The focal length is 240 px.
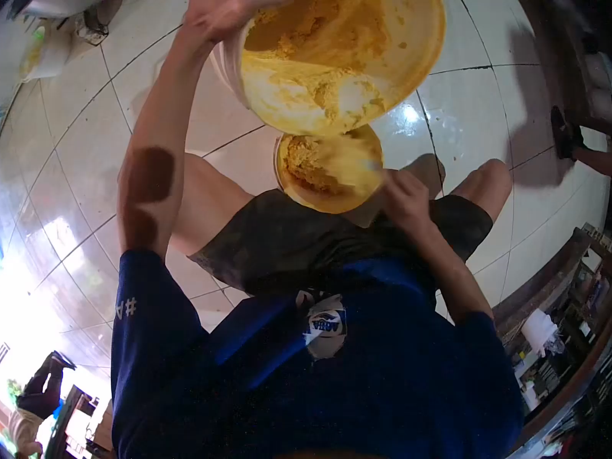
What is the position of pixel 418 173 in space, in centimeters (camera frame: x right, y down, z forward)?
(34.4, -16.6, 64.3)

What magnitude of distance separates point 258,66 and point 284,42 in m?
0.078

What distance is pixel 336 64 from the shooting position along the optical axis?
0.393 meters

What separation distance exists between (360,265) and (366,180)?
0.499 feet

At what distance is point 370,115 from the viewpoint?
37.2cm

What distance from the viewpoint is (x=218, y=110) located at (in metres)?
0.555

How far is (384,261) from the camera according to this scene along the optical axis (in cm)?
39.5

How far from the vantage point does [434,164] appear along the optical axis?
630 mm

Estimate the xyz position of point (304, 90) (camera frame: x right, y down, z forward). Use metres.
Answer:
(0.001, -0.261, 0.389)

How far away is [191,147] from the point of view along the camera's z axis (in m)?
0.544

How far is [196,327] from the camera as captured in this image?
225mm

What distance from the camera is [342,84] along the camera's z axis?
1.274 ft

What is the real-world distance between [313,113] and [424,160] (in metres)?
0.431

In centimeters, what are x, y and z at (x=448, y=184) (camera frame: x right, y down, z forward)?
(46.8, -14.4, 65.9)

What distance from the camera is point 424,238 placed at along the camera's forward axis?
1.164 ft
